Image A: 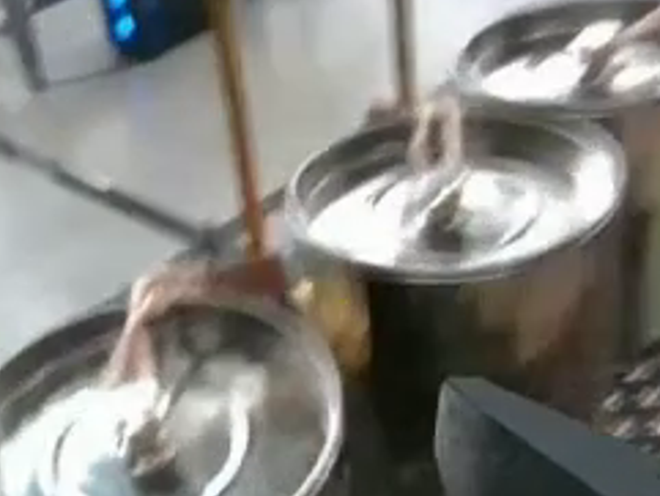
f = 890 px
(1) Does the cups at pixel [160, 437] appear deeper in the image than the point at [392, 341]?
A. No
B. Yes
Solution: A.
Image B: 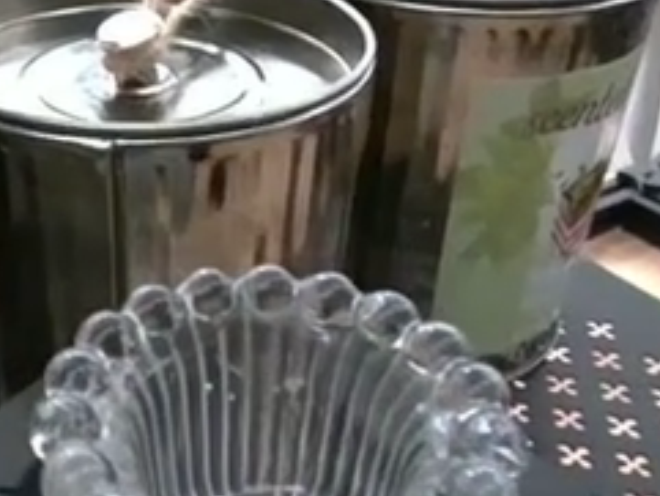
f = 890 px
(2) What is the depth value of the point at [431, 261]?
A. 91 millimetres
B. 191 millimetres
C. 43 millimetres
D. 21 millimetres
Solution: B.
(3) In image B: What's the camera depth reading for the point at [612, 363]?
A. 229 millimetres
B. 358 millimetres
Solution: A.
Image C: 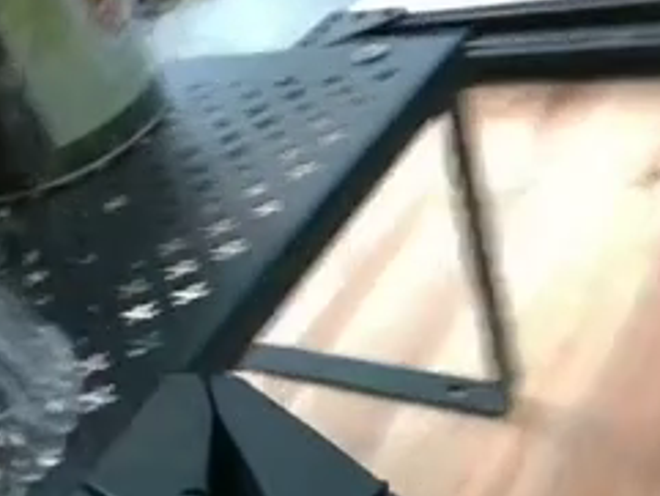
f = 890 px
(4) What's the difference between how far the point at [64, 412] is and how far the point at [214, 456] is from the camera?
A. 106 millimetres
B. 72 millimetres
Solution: B.
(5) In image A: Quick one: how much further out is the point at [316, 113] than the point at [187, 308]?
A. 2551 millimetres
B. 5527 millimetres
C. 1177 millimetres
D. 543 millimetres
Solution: A.
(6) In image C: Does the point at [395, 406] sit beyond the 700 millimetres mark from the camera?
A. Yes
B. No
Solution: B.
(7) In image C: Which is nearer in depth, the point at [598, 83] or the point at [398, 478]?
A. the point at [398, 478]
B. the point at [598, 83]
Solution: A.
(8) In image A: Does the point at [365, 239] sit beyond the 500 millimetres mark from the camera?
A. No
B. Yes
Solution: A.
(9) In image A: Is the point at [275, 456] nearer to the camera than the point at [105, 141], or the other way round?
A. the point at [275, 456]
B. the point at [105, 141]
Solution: A.
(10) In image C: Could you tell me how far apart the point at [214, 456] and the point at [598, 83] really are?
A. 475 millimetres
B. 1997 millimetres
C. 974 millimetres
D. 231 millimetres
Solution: A.
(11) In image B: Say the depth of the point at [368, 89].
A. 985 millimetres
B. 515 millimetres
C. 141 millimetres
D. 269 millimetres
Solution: C.
